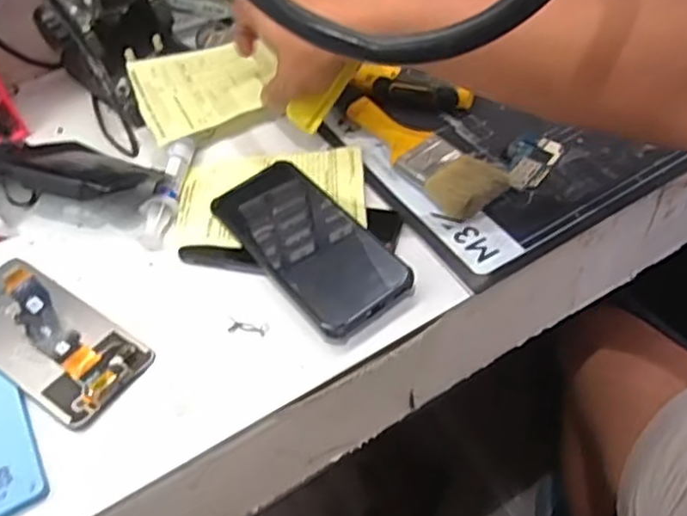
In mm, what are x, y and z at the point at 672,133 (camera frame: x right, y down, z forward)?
(200, -75, 400)

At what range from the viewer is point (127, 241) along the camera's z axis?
53.9 centimetres

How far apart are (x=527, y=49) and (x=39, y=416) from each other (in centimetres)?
39.0

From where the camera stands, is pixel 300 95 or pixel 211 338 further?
pixel 300 95

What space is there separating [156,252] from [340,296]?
0.45 metres

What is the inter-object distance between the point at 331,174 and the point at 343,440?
0.699 ft

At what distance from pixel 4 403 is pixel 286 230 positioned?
47.7cm

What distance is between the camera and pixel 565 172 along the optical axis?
0.53 metres

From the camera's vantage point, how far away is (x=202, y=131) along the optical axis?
602 mm

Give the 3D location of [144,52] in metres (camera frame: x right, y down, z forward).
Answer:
(-0.192, -0.197, 0.655)

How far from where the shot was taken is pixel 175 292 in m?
0.50

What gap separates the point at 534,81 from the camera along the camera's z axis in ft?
1.41

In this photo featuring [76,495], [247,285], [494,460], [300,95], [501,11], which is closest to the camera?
[501,11]

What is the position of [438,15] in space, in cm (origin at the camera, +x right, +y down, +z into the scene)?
(6.8, -17.1, 47.3)

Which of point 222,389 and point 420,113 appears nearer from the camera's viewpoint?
point 222,389

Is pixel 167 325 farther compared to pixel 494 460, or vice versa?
pixel 494 460

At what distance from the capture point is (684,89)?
377 millimetres

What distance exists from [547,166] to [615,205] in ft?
0.20

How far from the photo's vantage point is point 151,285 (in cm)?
50.8

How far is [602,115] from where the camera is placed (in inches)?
16.48

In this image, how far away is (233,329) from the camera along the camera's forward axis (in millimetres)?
471

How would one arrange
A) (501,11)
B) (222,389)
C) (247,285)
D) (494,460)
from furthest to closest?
(494,460) > (247,285) > (222,389) > (501,11)
